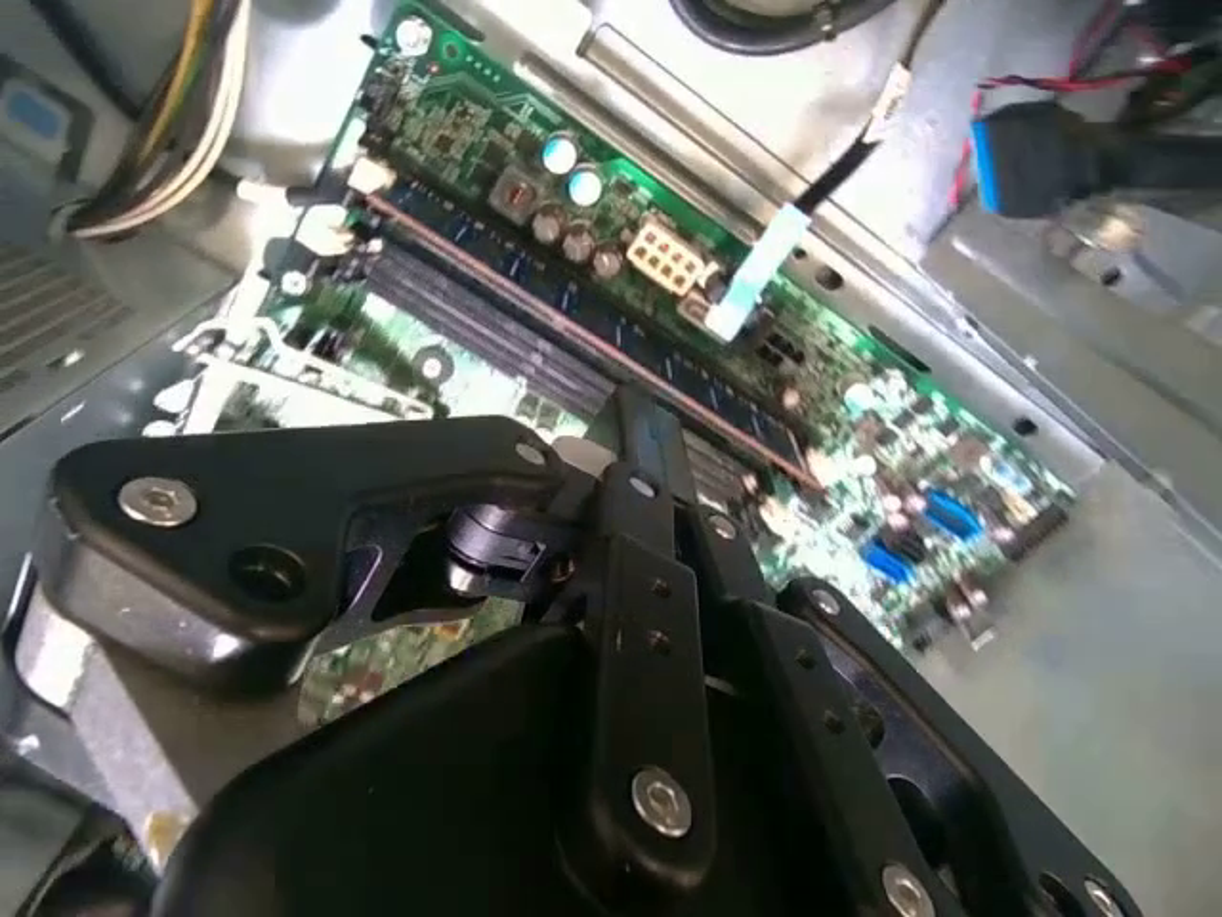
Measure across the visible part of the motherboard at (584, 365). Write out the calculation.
Physical size ≈ 23.6 cm
Opposite edges: (312, 208), (988, 599)
Size in pixels = √((988 - 312)² + (599 - 208)²) = 781 px
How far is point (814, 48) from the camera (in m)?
0.190
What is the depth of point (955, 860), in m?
0.086
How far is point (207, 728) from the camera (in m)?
0.063
